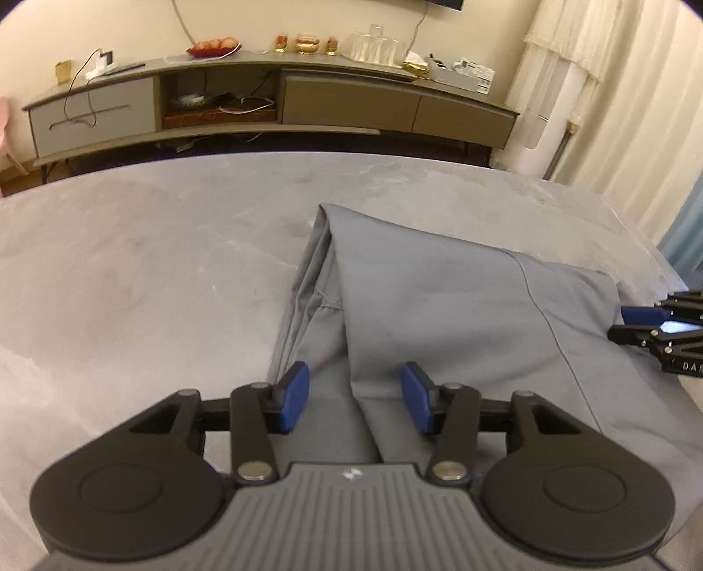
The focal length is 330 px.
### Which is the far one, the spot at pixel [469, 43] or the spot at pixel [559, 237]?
spot at pixel [469, 43]

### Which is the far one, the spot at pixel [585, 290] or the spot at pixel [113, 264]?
spot at pixel [585, 290]

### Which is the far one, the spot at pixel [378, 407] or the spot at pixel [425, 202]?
spot at pixel [425, 202]

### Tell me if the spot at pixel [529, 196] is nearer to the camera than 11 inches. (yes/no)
No.

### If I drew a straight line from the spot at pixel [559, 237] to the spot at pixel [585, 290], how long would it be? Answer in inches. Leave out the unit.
5

